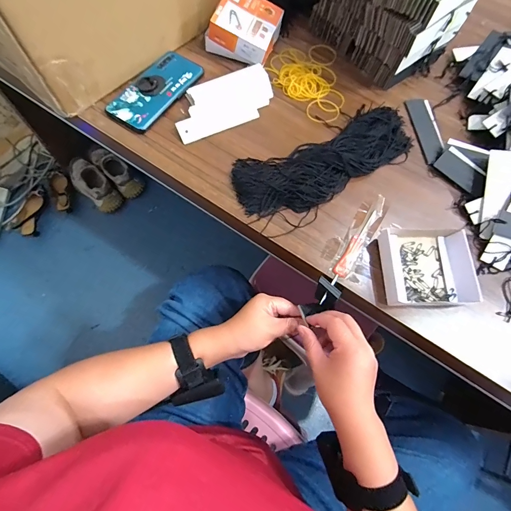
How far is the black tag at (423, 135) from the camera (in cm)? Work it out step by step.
Edge pixels: (411, 99), (433, 163)
True size: about 10.8 cm
Apparent size = sqrt((433 - 411)^2 + (163 - 99)^2) = 68 px
Focal length: about 310 px
Depth = focal length * true size / apparent size = 310 * 10.8 / 68 = 49.2 cm
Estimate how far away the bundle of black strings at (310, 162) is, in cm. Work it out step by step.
Edge pixels: (237, 201), (407, 135)
True size: about 26.3 cm
Apparent size = sqrt((407 - 237)^2 + (201 - 135)^2) = 182 px
Depth = focal length * true size / apparent size = 310 * 26.3 / 182 = 44.8 cm
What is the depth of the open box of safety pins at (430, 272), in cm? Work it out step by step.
Edge pixels: (381, 266), (475, 267)
True size: about 12.1 cm
Apparent size = sqrt((475 - 381)^2 + (267 - 266)^2) = 94 px
Depth = focal length * true size / apparent size = 310 * 12.1 / 94 = 39.9 cm
